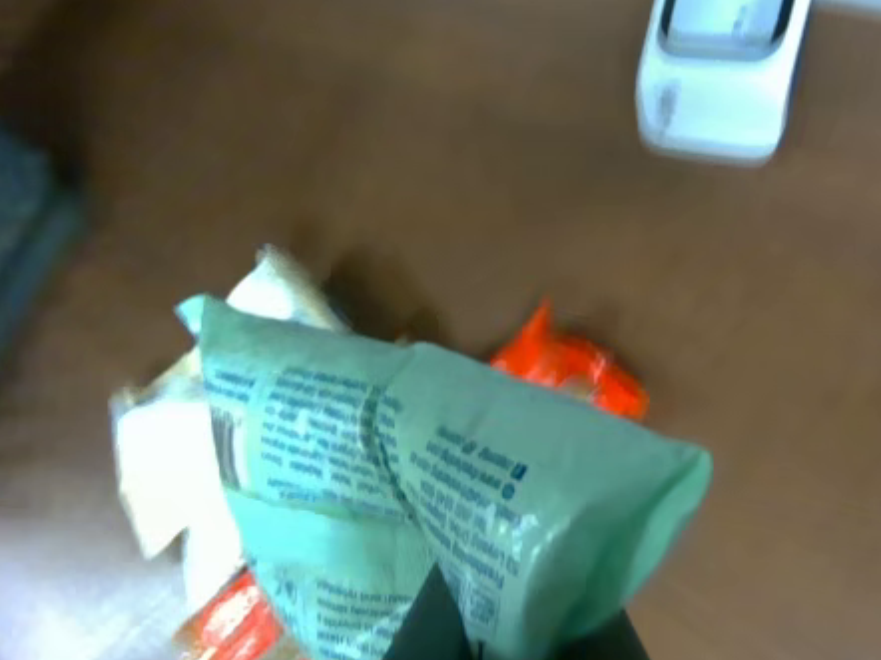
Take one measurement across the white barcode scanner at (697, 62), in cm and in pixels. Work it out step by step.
Real size: about 8.8 cm
Endpoints: (644, 51), (791, 82)
Apparent size = sqrt((791 - 644)^2 + (82 - 51)^2) = 150 px
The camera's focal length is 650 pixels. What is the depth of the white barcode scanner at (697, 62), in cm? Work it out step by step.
Distance = focal length * real size / apparent size = 650 * 8.8 / 150 = 38.1 cm
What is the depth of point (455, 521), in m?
0.08
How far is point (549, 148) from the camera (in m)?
0.47
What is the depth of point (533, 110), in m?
0.49
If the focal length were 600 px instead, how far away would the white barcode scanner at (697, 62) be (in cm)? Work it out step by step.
Distance = focal length * real size / apparent size = 600 * 8.8 / 150 = 35.2 cm
